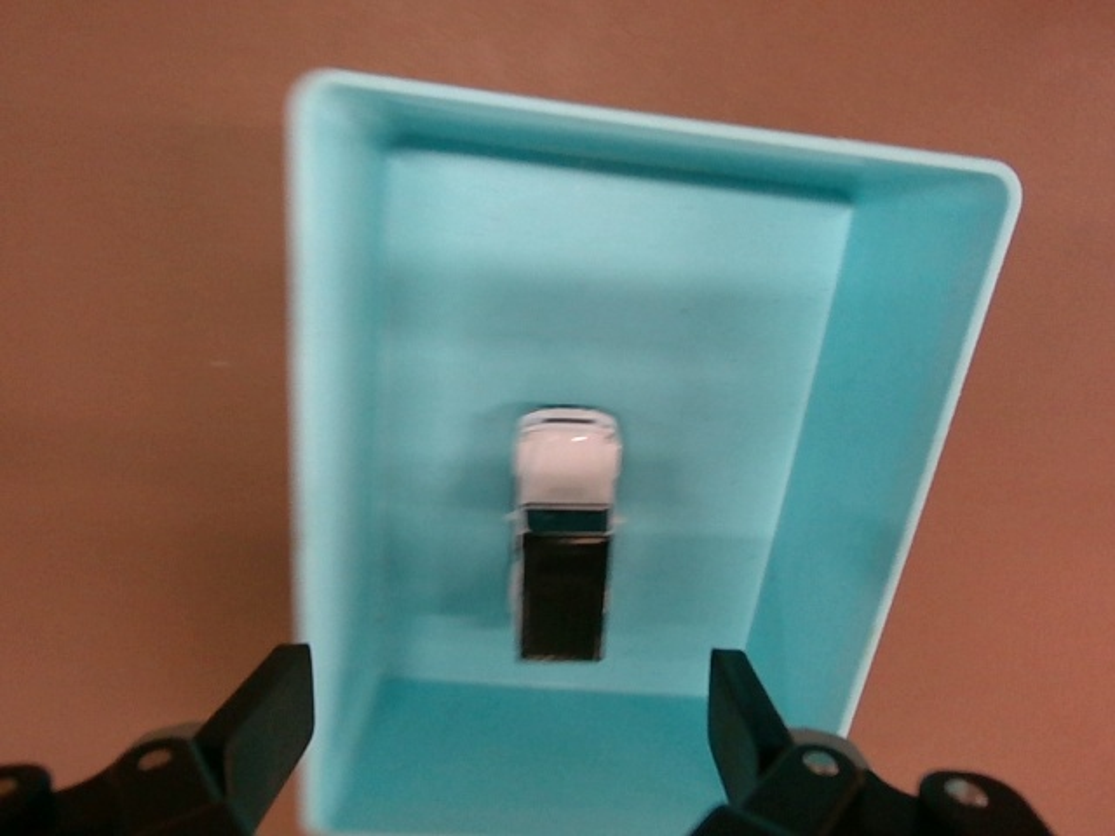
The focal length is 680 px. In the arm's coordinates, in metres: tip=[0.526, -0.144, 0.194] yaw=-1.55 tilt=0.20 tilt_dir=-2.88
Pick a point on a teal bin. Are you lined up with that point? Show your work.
Teal bin: at (769, 296)
Where the gripper would land: (518, 444)
Error right in the picture ≈ 0.124 m
Error up in the picture ≈ 0.062 m
Picture right, in the arm's axes = (cos(yaw), sin(yaw)) = (cos(-1.55), sin(-1.55)) = (0.021, -1.000)
Picture up, in the arm's axes = (-sin(yaw), cos(yaw)) = (1.000, 0.021)
Move = error right × picture right + error up × picture up = 0.124 × (0.021, -1.000) + 0.062 × (1.000, 0.021) = (0.065, -0.123) m
Goal = tip + move = (0.526, -0.144) + (0.065, -0.123) = (0.591, -0.267) m
Distance to move = √(0.065² + (-0.123)²) = 0.139 m
Lined up (within 0.02 m)? 0.139 ≥ 0.02, so no
